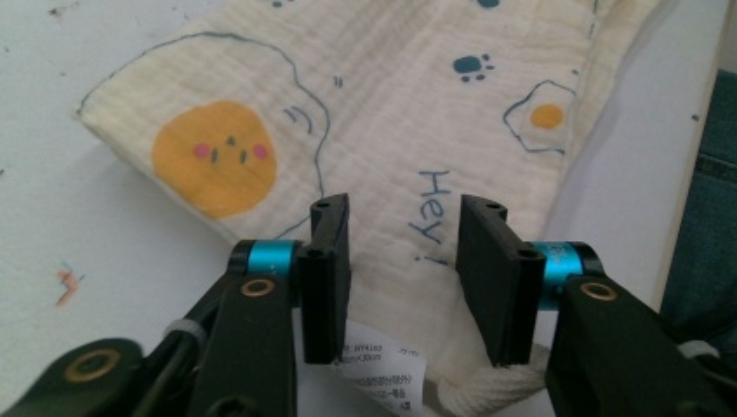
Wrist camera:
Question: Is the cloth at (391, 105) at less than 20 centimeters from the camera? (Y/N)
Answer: Y

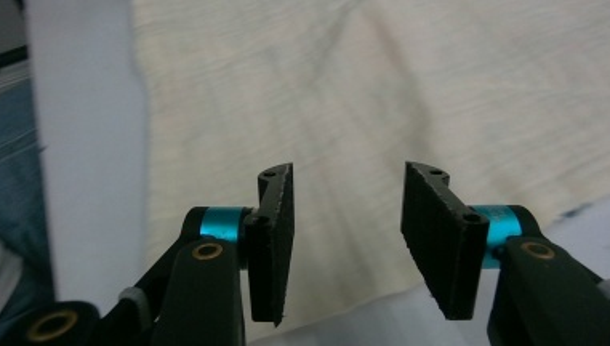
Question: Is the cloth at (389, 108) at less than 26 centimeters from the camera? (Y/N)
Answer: Y

